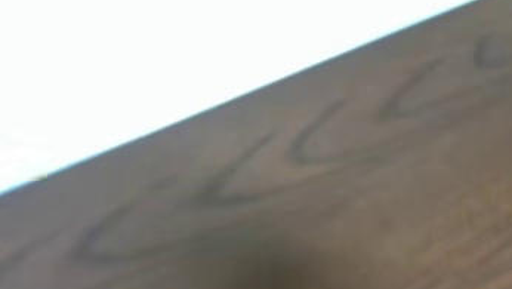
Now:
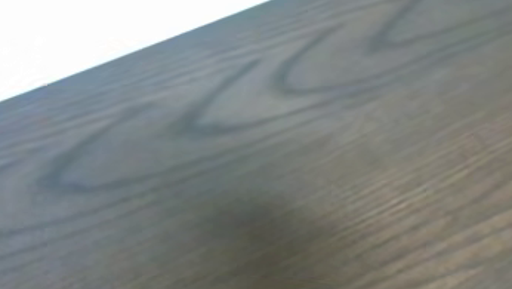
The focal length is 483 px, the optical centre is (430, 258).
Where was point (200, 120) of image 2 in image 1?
[222, 191]
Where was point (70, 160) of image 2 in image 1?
[99, 231]
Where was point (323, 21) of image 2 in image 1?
[336, 94]
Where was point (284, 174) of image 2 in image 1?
[300, 239]
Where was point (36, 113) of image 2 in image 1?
[70, 188]
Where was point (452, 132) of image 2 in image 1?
[459, 195]
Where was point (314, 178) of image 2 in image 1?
[329, 243]
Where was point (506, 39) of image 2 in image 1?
[509, 104]
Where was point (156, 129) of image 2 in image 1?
[179, 200]
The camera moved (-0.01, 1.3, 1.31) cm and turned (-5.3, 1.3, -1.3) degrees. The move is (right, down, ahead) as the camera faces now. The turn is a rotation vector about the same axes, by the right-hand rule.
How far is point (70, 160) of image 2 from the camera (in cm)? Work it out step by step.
Match in image 1: (99, 231)
Lens distortion: too large to triangulate
Depth by eye ≈ 39.7 cm
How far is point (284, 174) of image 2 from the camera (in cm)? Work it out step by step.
Match in image 1: (300, 239)
Lens distortion: small
Corrected for the turn = (300, 239) rotated by (5.3, -1.3, 1.3) degrees = (288, 191)
Parallax in y = 191 - 174 = 17 px
Pixels from centre = 191 - 258 = -67 px
Depth = (focal length · move down - pixels from centre · move ahead) / parallax = (483 · 1.3 - (-67) · 1.31) / 17 = (627.9 - (-87.77)) / 17 = 715.67 / 17 = 42.1 cm
